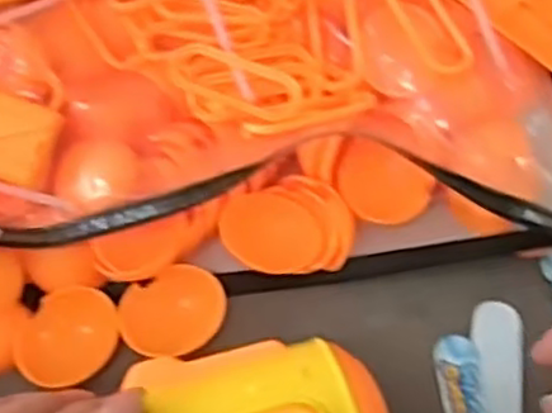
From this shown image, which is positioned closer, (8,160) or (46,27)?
(8,160)

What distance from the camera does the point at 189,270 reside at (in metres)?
0.343

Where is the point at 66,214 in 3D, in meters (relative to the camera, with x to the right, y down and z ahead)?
(-0.084, 0.003, 0.325)

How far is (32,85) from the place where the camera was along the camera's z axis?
33.3cm

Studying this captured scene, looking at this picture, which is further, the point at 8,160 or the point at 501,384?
the point at 501,384

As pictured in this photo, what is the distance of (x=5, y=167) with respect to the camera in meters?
0.316

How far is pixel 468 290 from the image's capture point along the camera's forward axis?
36.6 centimetres

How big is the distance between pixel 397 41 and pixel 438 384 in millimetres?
142

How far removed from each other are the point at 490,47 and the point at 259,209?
0.118 meters

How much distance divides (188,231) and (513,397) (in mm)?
146

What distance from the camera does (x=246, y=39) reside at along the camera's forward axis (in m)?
0.357

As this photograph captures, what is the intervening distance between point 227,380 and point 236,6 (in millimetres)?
158

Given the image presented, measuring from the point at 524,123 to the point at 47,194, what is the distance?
7.96 inches

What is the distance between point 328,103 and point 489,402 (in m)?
0.136

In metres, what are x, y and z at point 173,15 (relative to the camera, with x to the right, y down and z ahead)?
(-0.044, -0.082, 0.351)

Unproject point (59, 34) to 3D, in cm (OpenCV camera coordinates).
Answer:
(-9.5, -7.5, 35.3)

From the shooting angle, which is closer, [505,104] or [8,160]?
[8,160]

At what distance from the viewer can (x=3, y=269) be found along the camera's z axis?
0.330m

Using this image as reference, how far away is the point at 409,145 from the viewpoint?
1.130 ft

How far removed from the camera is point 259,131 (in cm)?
32.9

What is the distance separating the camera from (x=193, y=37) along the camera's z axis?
0.352m
